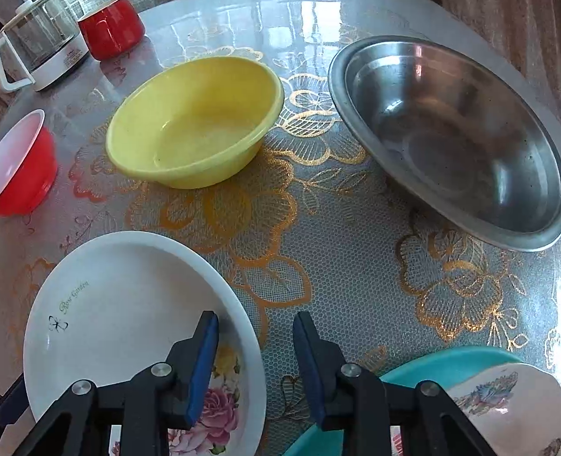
Depth estimate for the surface at (88, 153), please. [millimeters]

198

Using depth, how far is the teal plate at (428, 364) from the yellow bowl at (195, 119)? [millimeters]

221

Identify the one closer to the camera: the steel bowl at (455, 137) or the white rose-patterned plate at (120, 318).

white rose-patterned plate

Tell me the distance from the viewpoint to the yellow bowl at (195, 119). [millimeters]

192

What's the depth of the surface at (368, 86) in this frame? [millimeters]

155

Find the distance between the teal plate at (428, 364) and the camera. [millimeters]

105

Tell me the distance from the camera to the surface at (144, 198). [millimeters]

169

